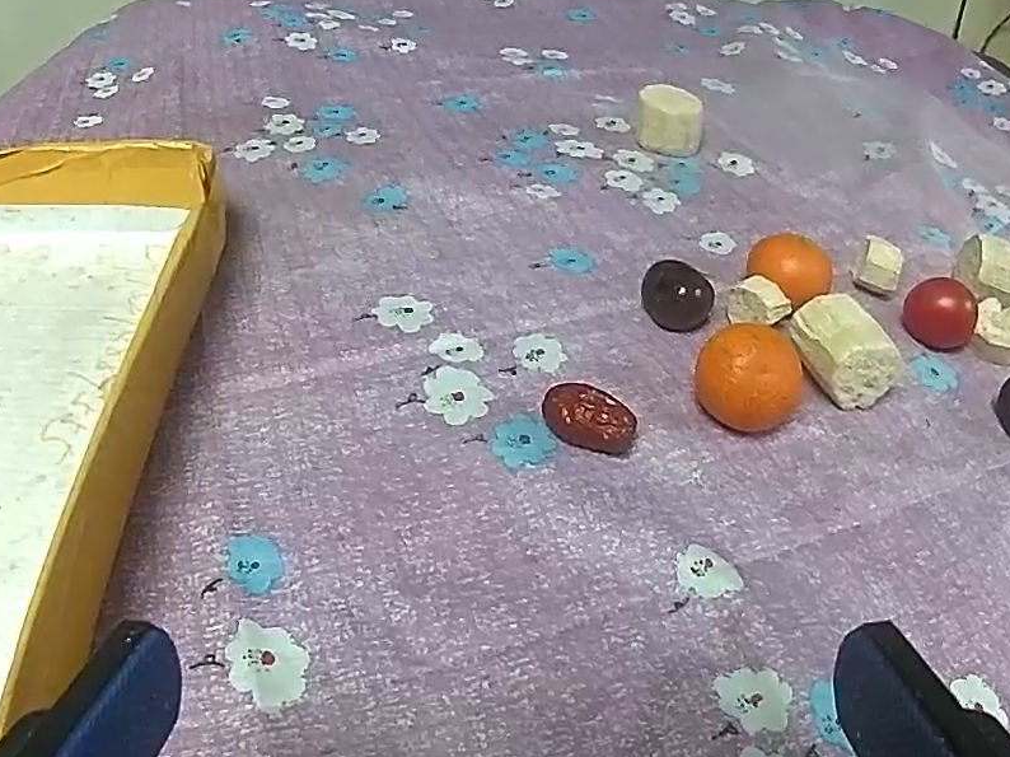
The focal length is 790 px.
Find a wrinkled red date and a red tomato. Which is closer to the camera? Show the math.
Wrinkled red date: pixel (590, 419), depth: about 23.3 cm
Red tomato: pixel (936, 304), depth: about 27.5 cm
Depths: 23.3 < 27.5
Answer: wrinkled red date
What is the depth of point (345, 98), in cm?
43.6
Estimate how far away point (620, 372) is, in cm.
26.3
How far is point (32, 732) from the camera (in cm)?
7.4
